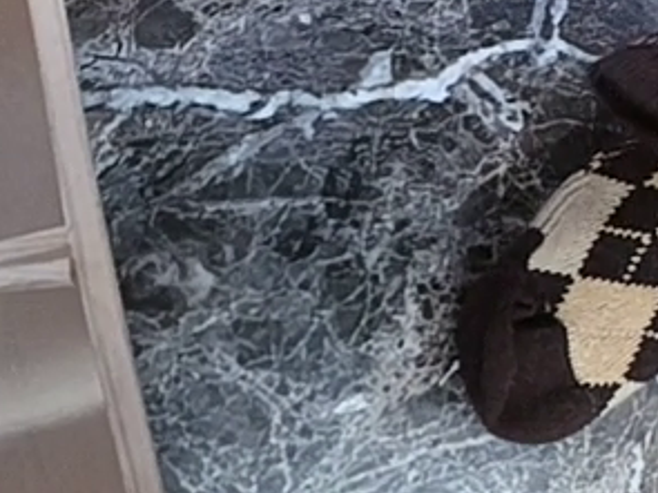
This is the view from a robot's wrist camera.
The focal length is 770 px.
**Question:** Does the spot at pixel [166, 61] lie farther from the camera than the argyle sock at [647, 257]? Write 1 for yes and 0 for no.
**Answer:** 0

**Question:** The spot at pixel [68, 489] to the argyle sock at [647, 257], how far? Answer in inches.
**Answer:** 7.0 inches or so.

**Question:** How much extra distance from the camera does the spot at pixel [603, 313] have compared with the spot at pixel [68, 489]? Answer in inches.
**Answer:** By about 1.6 inches.

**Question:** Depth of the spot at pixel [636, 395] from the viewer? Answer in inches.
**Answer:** I'd estimate 8.9 inches.

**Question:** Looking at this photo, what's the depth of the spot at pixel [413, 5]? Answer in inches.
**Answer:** I'd say 8.4 inches.

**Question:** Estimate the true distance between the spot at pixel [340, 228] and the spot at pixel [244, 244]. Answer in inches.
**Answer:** Best guess: 1.0 inches.

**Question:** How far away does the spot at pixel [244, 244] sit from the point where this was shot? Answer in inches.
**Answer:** The spot at pixel [244, 244] sits about 7.6 inches away.

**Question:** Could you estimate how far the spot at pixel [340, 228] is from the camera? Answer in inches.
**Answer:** Maybe 7.9 inches.

